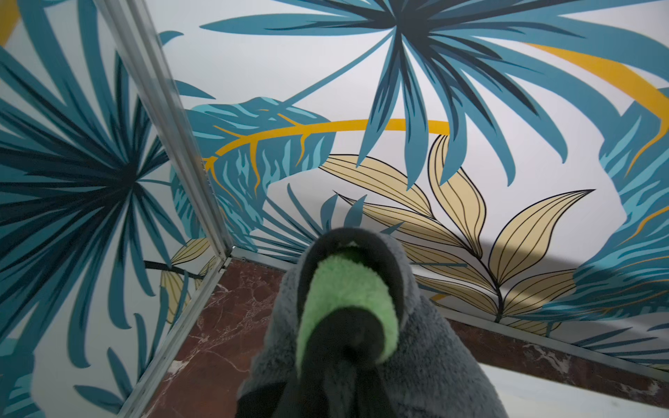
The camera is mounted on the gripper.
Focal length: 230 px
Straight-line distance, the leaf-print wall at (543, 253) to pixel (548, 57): 291 mm.
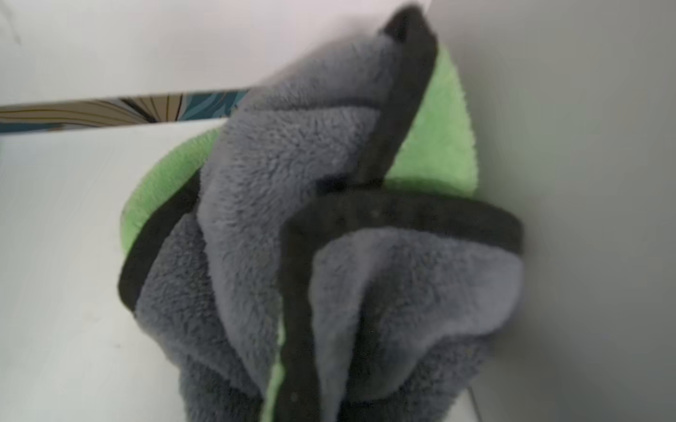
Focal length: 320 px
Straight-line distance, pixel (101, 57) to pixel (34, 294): 83 mm.
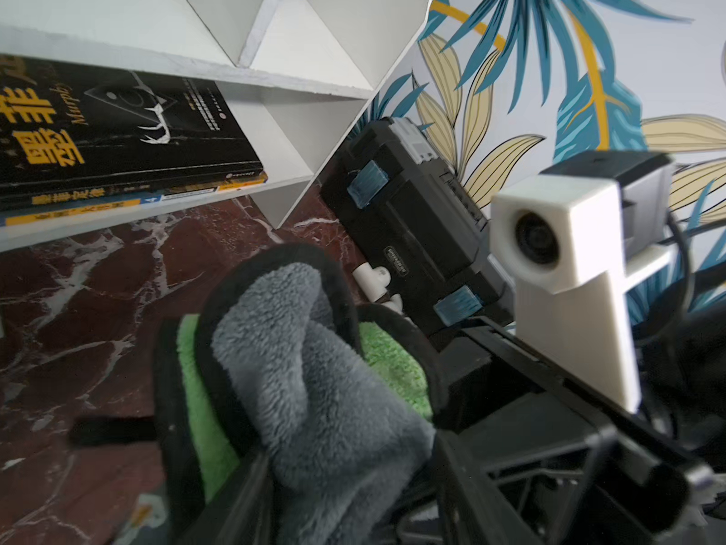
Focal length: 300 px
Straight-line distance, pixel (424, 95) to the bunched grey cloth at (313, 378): 697 mm.
